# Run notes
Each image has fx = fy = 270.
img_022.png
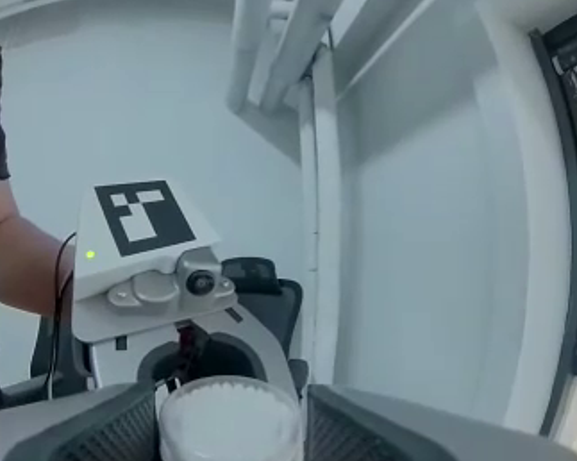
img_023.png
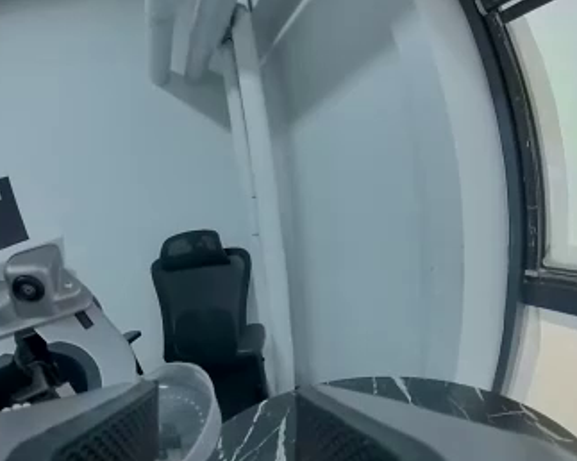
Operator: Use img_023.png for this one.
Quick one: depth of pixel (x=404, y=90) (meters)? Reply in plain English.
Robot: Pixel (x=404, y=90) lies at roughly 0.628 m from the camera.
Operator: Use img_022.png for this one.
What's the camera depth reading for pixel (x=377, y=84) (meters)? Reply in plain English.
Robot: The camera sees pixel (x=377, y=84) at a depth of 1.026 m.
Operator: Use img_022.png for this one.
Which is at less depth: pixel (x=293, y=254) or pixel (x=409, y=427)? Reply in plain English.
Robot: Between pixel (x=293, y=254) and pixel (x=409, y=427), the one closer to the camera is pixel (x=409, y=427).
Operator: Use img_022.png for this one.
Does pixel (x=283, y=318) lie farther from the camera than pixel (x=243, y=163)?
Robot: No
